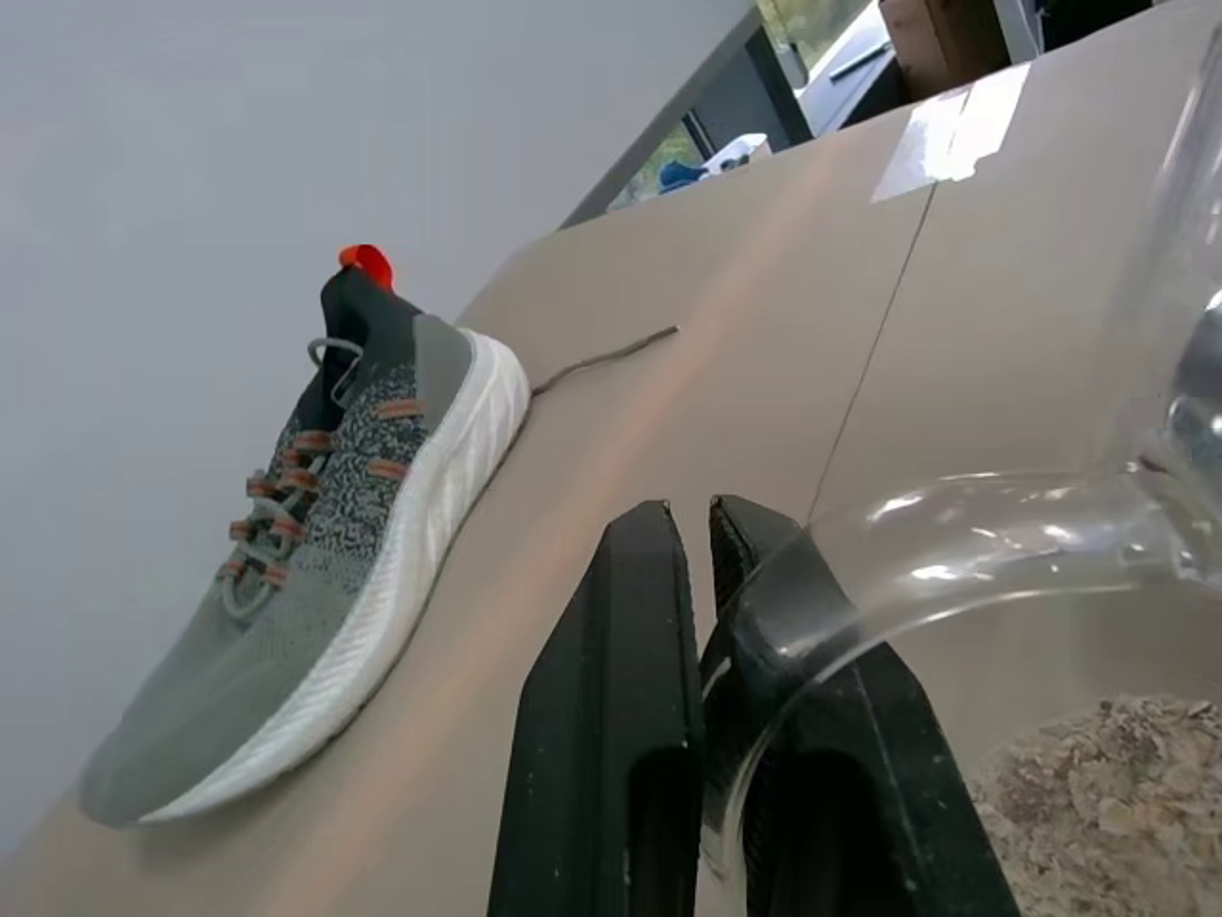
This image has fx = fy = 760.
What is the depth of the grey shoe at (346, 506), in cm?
32.6
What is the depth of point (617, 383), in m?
0.37
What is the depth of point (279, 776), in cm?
30.2
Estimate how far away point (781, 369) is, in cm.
30.6
